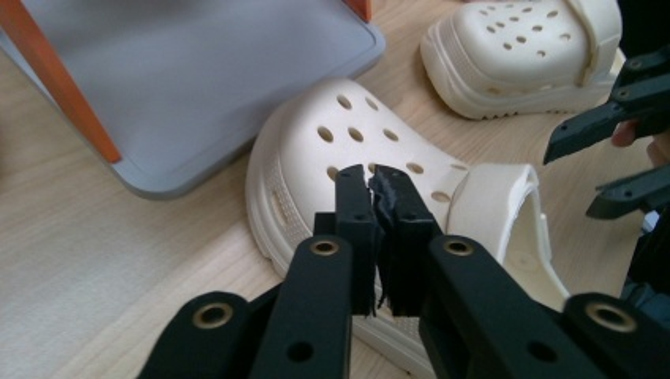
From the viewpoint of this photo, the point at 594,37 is 0.284 m away.
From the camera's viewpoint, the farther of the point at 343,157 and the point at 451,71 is the point at 451,71.
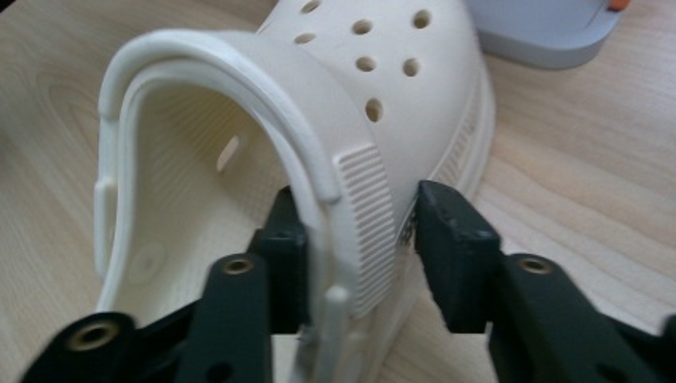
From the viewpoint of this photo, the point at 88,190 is 0.215 m away.
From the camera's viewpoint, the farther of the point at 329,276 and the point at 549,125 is the point at 549,125.
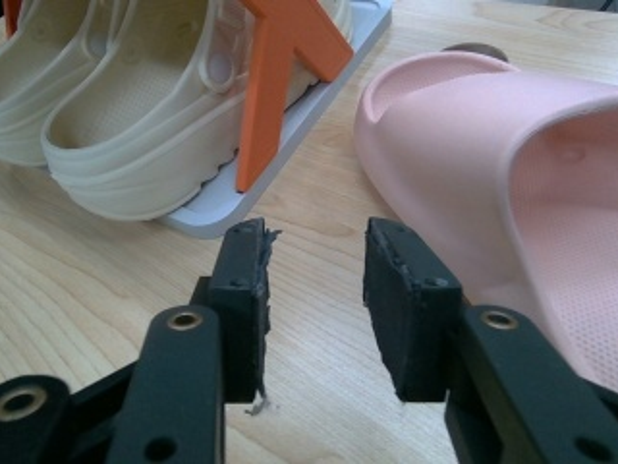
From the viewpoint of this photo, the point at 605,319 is 0.171 m away.
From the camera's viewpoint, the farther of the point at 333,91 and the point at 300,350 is the point at 333,91.
